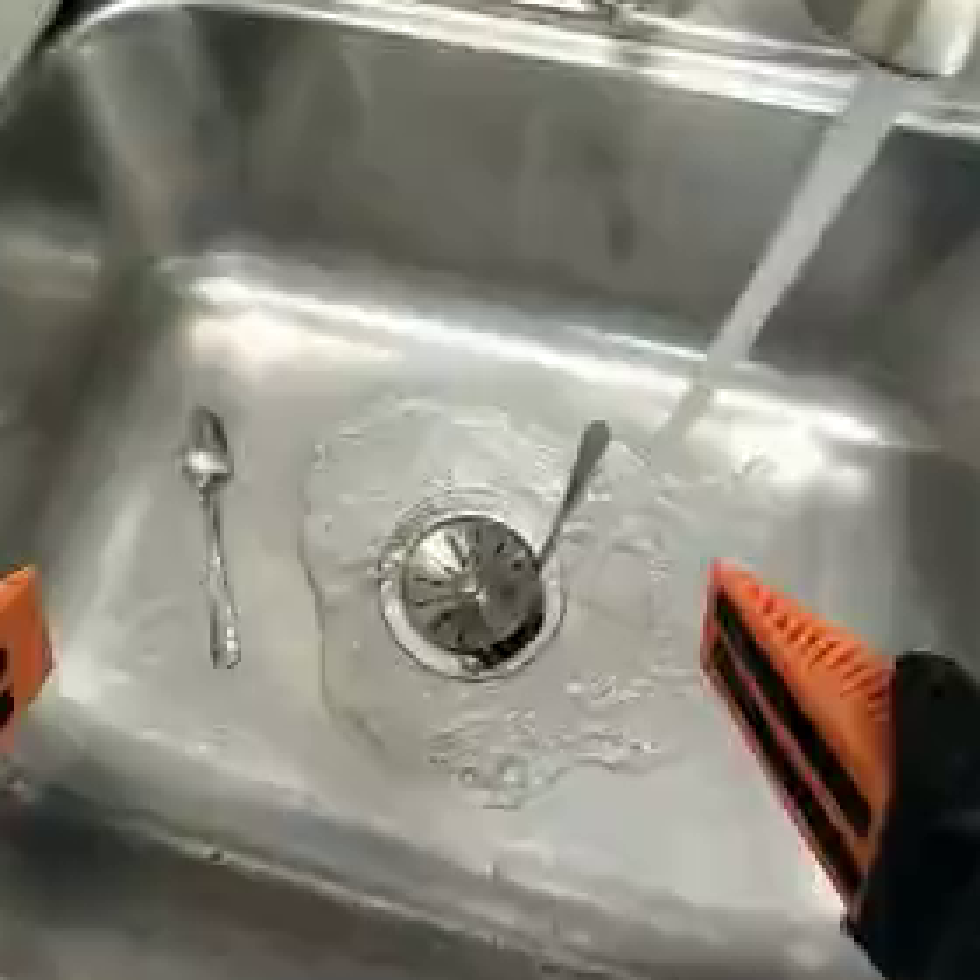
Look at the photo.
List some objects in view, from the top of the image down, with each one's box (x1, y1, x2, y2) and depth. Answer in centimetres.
1. metal spoon: [182, 406, 242, 668]; 52.7 cm
2. sink drain strainer: [378, 511, 560, 679]; 51.1 cm

